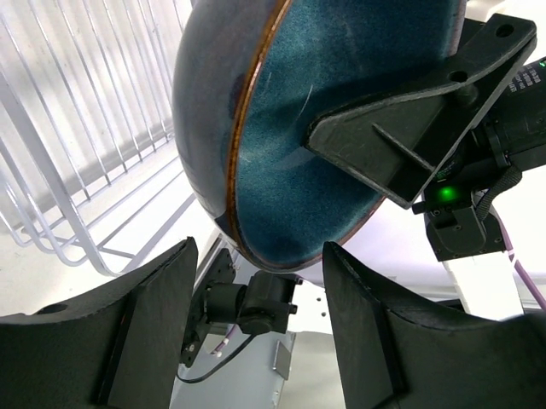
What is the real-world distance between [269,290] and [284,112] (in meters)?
0.375

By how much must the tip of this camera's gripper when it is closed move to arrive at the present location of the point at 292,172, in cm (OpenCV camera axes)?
(1.5, -3.4, 0.7)

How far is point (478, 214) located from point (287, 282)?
289mm

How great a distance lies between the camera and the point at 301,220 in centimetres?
16.1

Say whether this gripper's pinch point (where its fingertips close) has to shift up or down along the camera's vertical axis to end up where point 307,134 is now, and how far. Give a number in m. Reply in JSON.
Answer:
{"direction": "up", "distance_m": 0.045}

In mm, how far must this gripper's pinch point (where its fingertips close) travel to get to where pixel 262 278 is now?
361

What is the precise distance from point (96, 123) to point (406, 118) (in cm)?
31.5

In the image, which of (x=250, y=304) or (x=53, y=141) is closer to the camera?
(x=53, y=141)

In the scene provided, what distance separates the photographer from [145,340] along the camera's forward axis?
0.300 feet

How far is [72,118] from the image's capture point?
321 mm

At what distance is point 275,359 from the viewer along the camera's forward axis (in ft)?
2.836

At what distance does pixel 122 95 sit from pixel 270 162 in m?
0.308

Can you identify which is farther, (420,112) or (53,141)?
(53,141)

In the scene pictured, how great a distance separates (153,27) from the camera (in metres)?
0.431

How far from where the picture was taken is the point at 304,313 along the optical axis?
46.4cm

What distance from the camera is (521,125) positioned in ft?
0.736

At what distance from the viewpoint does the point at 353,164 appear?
0.150 metres

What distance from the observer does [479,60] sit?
150 millimetres

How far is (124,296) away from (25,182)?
0.850 feet

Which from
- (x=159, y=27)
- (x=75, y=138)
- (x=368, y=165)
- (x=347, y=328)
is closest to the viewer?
(x=347, y=328)

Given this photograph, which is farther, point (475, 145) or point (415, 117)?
point (475, 145)

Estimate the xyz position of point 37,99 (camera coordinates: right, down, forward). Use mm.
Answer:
(-204, -94, 288)

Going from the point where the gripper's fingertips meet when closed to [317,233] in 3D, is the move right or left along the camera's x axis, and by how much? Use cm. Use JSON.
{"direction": "right", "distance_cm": 2.9}

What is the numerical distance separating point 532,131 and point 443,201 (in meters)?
0.079

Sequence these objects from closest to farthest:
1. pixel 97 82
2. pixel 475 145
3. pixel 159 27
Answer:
pixel 475 145 → pixel 97 82 → pixel 159 27

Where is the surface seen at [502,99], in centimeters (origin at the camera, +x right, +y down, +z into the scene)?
(15.7, -7.3, 22.4)

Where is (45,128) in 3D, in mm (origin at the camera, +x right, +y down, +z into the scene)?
(-201, -70, 294)
